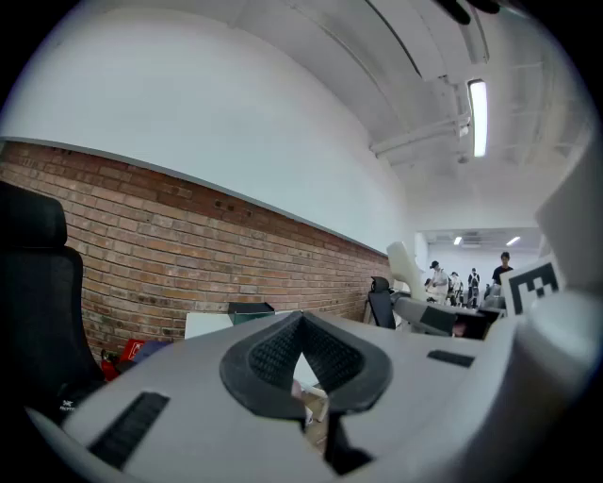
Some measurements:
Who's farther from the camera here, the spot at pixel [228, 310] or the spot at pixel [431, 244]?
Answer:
the spot at pixel [431, 244]
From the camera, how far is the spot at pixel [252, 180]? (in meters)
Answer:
about 0.72 m
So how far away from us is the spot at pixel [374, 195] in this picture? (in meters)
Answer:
about 1.69 m
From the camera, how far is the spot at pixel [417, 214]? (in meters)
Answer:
about 2.77 m
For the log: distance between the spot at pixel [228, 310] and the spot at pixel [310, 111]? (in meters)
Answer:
about 1.66 m
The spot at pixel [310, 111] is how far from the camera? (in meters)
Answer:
about 0.99 m
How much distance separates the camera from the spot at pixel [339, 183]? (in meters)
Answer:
about 1.21 m
